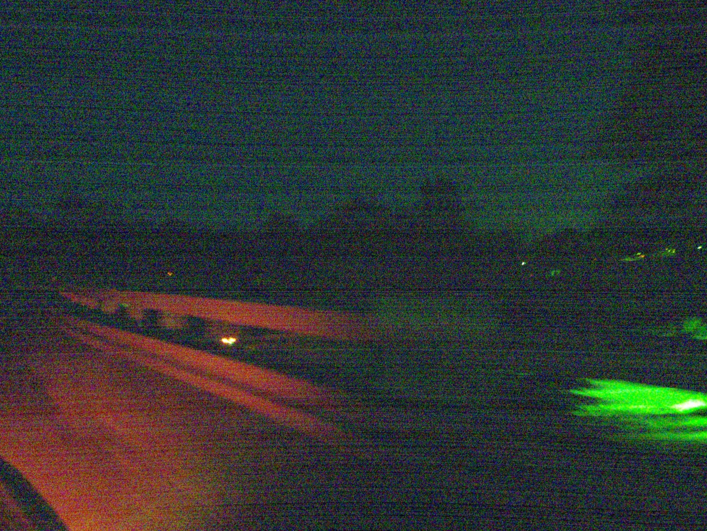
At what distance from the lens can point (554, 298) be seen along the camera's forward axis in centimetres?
920

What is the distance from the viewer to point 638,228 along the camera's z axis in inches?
436

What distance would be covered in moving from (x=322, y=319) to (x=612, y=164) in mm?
49131

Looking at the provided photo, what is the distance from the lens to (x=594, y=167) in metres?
11.3

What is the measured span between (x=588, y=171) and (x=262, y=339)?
35.2 feet

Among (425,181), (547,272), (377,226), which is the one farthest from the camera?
(425,181)

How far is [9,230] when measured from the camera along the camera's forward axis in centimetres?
6363

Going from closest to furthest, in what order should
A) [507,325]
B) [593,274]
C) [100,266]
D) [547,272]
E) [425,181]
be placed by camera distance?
[507,325], [547,272], [593,274], [425,181], [100,266]

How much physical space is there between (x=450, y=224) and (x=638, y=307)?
158 feet

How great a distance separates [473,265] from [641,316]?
21.2ft

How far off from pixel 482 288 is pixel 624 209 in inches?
211

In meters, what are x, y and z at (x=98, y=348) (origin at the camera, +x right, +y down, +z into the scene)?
(-3.92, 1.24, 6.93)

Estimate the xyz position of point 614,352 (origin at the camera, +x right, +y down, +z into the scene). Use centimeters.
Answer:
(546, 176, 905)

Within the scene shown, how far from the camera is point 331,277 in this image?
55.3 m

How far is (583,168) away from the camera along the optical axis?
1138 cm

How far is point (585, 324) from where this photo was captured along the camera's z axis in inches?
322

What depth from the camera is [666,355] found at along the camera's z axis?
2705 centimetres

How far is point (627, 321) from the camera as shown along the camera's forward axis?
12.2 meters

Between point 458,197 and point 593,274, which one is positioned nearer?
point 593,274

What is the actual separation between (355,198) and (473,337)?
5745 centimetres

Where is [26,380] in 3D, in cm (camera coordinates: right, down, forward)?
(-616, 210, 852)

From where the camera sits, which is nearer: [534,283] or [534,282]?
[534,282]

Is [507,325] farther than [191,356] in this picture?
No
